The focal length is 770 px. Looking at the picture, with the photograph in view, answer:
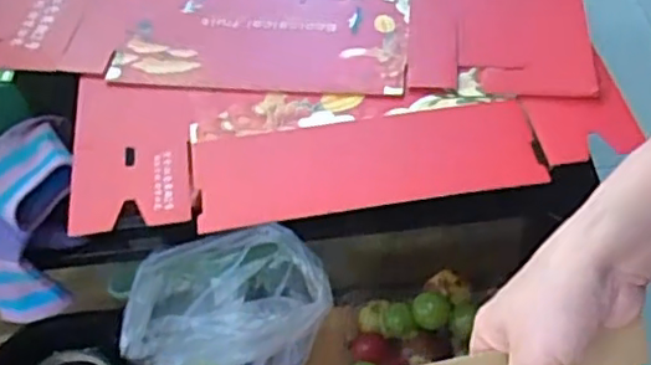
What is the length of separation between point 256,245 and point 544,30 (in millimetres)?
294

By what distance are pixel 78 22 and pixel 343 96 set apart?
232 mm

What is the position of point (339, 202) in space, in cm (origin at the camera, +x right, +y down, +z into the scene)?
(1.0, 1.3, 51.2)

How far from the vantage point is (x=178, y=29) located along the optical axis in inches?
25.01

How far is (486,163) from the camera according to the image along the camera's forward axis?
53.0 centimetres

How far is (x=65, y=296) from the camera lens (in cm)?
63.0

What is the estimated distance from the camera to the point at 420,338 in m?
0.622

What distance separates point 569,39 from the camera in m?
0.620

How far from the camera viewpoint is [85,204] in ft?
1.721

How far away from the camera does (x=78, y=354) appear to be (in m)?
0.698

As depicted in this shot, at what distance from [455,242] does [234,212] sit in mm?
254

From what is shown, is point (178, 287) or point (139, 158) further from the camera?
point (178, 287)

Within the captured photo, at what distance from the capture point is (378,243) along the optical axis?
0.685m

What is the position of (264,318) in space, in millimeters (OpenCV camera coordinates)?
(-46, 103, 591)

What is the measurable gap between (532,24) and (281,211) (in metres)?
0.282

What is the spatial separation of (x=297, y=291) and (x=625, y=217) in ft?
1.012

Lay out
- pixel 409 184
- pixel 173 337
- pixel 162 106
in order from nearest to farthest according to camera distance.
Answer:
pixel 409 184
pixel 162 106
pixel 173 337

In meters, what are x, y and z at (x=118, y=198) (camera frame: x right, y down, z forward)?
(-0.136, 0.010, 0.519)

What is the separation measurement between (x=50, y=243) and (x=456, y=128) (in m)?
0.321

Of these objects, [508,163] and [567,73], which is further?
[567,73]

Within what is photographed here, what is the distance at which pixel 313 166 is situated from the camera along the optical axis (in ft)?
1.754

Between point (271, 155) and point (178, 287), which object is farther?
point (178, 287)

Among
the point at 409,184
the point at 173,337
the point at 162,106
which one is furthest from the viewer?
the point at 173,337
